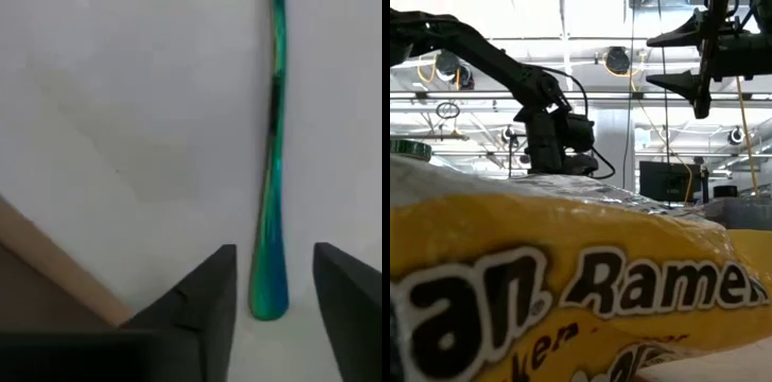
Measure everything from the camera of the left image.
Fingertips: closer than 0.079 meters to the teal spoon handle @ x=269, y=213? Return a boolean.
True

